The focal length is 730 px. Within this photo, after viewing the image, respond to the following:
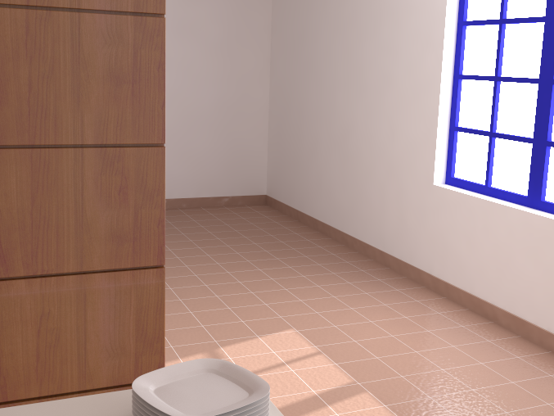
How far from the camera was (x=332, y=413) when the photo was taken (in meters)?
3.12

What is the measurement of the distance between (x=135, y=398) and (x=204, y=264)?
397 centimetres

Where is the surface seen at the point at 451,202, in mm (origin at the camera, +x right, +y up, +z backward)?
(1127, 34, -4654)

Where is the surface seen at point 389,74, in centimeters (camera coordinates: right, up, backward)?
(82, 97, -528)

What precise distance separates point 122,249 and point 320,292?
258 cm

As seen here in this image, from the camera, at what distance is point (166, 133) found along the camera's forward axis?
23.4 feet

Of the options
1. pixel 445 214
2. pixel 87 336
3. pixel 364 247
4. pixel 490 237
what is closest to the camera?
pixel 87 336

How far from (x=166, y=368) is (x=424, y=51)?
387 cm

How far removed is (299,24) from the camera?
6697 mm

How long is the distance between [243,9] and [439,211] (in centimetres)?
342

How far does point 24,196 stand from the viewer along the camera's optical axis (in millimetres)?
2192

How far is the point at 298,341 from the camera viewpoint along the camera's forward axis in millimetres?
3923

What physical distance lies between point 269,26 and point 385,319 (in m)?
3.98

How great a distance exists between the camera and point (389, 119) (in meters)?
5.30

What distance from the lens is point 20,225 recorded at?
2205mm

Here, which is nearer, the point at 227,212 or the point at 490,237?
the point at 490,237

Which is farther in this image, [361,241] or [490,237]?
[361,241]

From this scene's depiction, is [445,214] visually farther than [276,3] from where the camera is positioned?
No

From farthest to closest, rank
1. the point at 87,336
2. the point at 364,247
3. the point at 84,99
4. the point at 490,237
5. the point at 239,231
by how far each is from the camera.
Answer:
the point at 239,231, the point at 364,247, the point at 490,237, the point at 87,336, the point at 84,99

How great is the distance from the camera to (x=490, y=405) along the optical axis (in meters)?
3.23

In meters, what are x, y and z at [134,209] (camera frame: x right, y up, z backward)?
(-0.45, 0.00, -2.33)

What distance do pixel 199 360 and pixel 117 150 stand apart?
0.98m

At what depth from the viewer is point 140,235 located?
2351 mm
